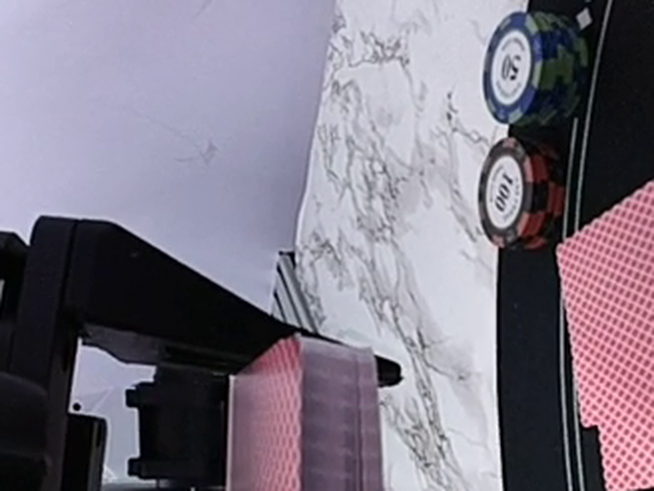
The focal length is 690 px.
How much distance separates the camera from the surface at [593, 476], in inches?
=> Approximately 7.8 in.
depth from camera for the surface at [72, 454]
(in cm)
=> Approximately 16.0 cm.
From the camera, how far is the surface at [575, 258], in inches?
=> Approximately 8.6 in.
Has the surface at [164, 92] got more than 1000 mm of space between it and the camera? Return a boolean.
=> False
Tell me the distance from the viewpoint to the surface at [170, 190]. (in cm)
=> Approximately 64.6 cm.
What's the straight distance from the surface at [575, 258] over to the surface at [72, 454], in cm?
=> Approximately 16.5 cm.
